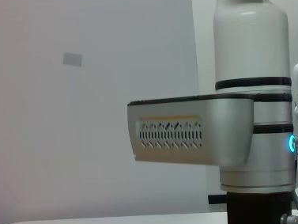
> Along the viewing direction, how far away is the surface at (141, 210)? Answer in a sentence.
I'd estimate 32.6 inches.
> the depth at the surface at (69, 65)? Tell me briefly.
31.5 inches or so.
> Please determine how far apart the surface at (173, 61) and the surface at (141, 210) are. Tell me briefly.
Straight line: 10.3 inches.
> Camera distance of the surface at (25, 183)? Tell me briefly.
33.3 inches.
